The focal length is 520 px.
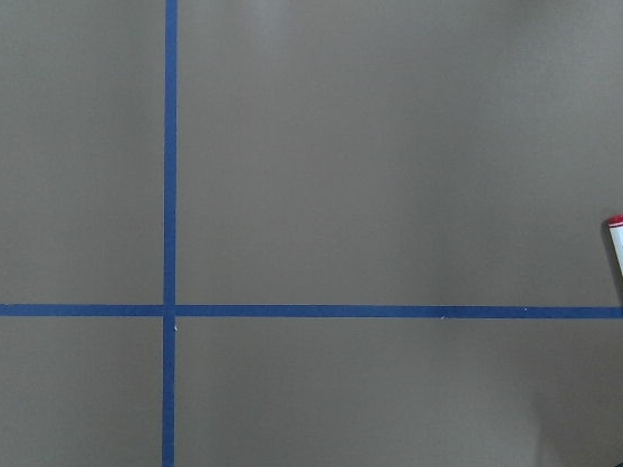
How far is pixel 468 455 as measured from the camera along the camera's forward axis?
435 millimetres

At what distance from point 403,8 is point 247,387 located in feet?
1.135

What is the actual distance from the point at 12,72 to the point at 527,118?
438 mm

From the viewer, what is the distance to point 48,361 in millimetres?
433

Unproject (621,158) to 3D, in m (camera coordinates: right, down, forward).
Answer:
(0.262, -0.064, 0.440)

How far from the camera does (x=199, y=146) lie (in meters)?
0.437

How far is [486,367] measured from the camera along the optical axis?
43.6 cm

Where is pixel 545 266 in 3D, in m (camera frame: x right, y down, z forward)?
(0.197, 0.028, 0.438)

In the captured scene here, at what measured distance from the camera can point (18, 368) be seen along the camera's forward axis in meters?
0.432

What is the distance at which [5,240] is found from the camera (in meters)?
0.434

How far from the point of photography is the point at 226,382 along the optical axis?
0.434m

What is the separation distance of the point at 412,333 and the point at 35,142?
35.7 centimetres

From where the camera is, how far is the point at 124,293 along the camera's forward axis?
1.424 feet

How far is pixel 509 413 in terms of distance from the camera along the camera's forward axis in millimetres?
435

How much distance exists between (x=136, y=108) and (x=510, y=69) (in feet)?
1.043

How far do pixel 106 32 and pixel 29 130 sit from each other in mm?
105

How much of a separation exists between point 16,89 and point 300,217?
0.867ft

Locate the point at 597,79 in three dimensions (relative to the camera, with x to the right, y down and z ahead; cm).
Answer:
(24.3, -13.0, 44.1)
